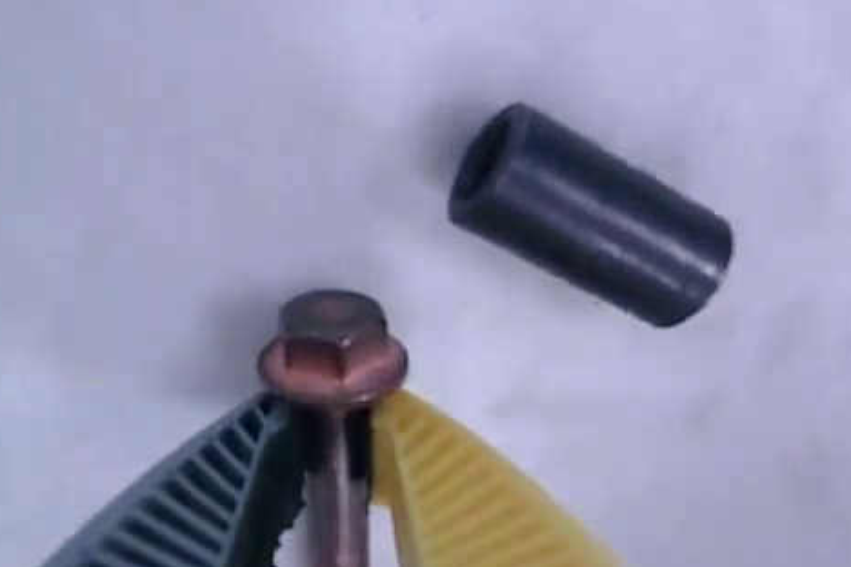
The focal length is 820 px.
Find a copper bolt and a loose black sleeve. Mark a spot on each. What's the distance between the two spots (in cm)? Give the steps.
Copper bolt: at (333, 351), depth: about 11.1 cm
Loose black sleeve: at (588, 217), depth: about 11.1 cm
Difference in the image plane: about 3.9 cm
Depth difference = 11.1 - 11.1 = 0.0 cm
Distance = sqrt(difference in the image plane^2 + depth difference^2) = sqrt(3.9^2 + 0.0^2) = 3.9 cm
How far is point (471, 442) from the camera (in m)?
0.113
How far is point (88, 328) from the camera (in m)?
0.127
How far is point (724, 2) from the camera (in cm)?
11.7
